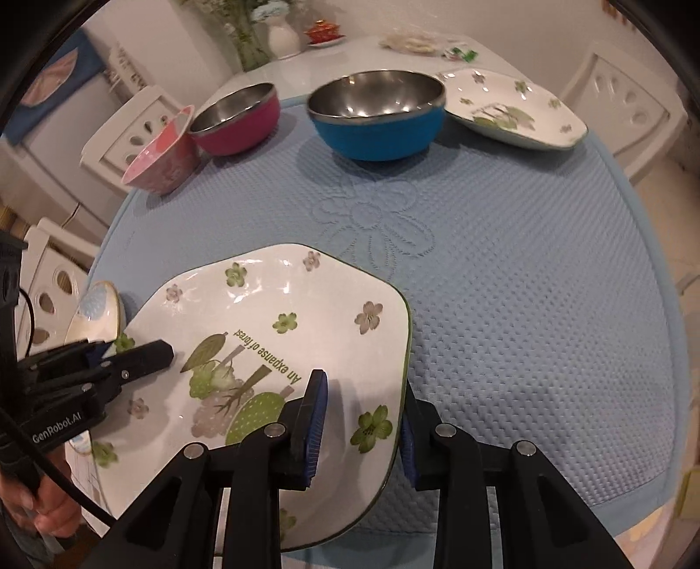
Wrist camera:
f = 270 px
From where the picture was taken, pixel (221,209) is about 0.236 m away.
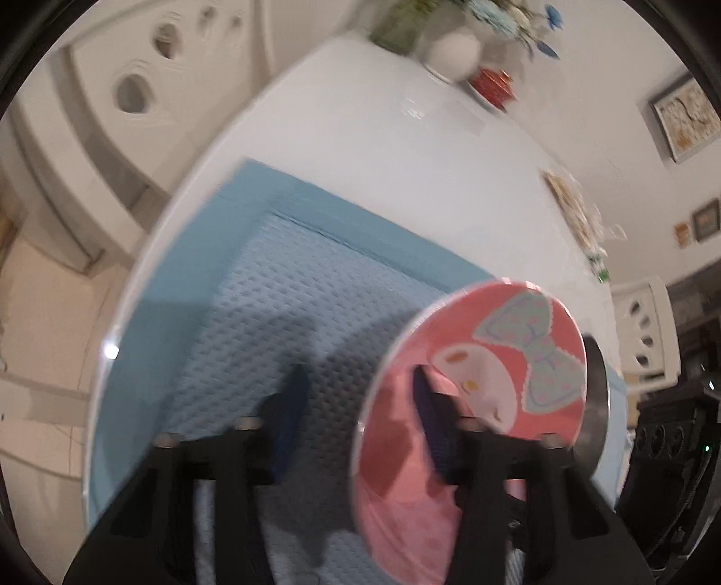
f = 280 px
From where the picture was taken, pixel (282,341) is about 0.129 m away.
